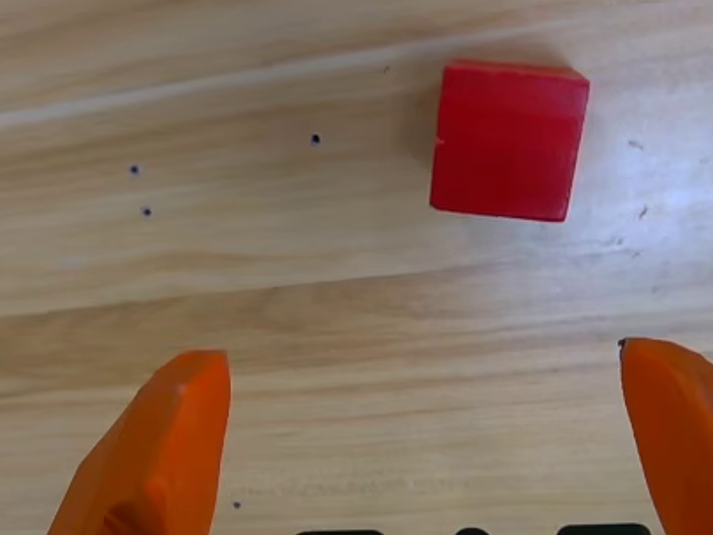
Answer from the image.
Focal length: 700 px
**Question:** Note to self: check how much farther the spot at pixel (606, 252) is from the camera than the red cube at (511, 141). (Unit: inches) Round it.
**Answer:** 2

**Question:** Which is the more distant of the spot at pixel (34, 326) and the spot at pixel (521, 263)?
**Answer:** spot at pixel (34, 326)

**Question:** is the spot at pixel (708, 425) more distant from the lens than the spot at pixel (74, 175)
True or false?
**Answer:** false

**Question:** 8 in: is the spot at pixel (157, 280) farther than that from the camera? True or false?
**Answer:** true

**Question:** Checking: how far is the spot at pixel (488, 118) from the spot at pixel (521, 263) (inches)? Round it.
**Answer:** 3

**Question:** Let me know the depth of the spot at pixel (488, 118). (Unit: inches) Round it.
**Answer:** 8

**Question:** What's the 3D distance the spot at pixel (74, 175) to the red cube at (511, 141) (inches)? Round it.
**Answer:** 7

